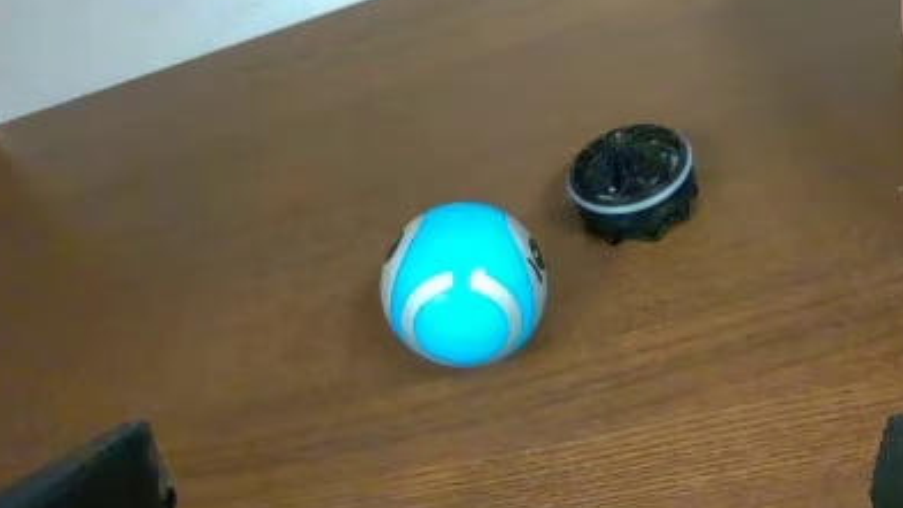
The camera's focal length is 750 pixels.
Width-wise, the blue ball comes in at six centimetres.
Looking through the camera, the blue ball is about twenty-five centimetres away.
